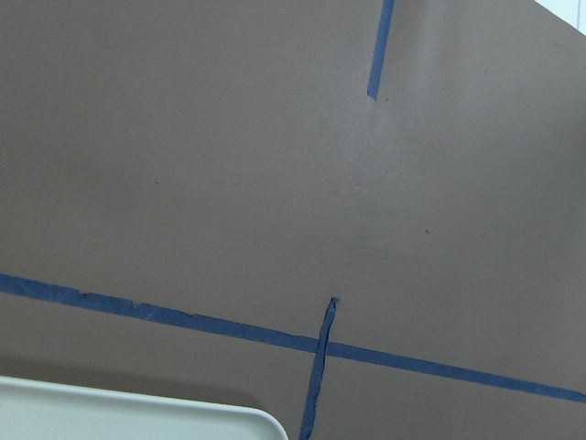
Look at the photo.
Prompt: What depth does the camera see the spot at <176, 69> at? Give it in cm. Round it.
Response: 29 centimetres

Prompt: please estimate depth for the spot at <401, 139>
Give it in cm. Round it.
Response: 36 centimetres

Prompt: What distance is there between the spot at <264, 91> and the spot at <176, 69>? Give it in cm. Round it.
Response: 6 centimetres

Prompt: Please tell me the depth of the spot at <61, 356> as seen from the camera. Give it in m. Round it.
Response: 0.24 metres

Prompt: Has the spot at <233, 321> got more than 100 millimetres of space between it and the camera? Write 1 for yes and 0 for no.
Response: 1

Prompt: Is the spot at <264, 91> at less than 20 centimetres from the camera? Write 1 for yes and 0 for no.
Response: 0

